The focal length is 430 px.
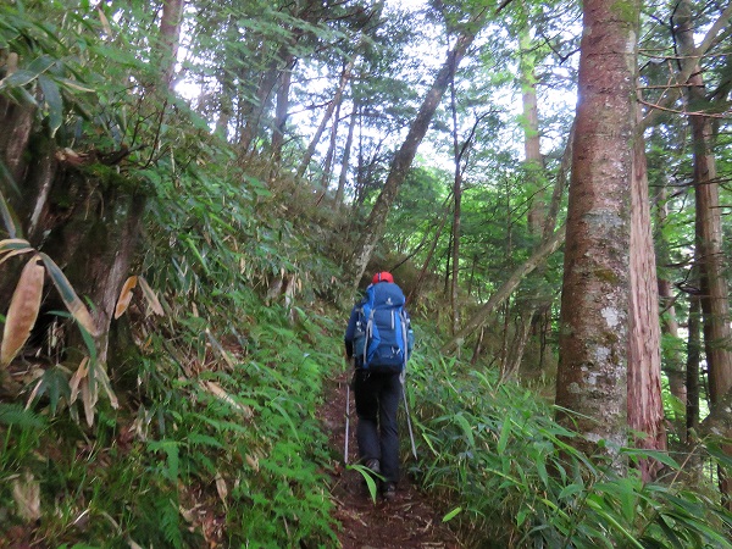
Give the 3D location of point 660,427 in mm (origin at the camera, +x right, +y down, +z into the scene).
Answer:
(2606, 1354, 3832)

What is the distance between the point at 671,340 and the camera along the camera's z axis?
21.1ft

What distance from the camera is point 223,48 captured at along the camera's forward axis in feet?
20.2

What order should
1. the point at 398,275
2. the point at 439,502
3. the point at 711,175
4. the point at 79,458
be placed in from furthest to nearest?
the point at 398,275, the point at 711,175, the point at 439,502, the point at 79,458

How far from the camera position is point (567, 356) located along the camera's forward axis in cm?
294

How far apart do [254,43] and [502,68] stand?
205 inches

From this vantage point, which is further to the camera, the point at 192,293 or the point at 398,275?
the point at 398,275

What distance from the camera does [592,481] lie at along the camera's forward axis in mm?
2596

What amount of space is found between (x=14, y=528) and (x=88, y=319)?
765 millimetres

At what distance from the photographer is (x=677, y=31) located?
5.63 meters

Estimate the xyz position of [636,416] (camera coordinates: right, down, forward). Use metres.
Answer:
(2.33, 1.22, 3.73)

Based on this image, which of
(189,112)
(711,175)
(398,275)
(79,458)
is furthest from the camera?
(398,275)

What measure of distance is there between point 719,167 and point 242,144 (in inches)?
327

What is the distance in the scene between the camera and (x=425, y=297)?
10.4 m

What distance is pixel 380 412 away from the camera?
3.95 metres

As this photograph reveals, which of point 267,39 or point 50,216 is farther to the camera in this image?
point 267,39

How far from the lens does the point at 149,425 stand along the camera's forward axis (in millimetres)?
2432

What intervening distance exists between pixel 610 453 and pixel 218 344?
2.81m

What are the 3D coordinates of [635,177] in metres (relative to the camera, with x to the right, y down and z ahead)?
(2.76, -0.99, 4.44)

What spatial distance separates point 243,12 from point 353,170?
5.43 meters

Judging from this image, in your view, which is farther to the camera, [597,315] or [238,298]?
[238,298]

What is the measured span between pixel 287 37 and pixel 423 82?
449cm

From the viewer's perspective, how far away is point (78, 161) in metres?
2.38
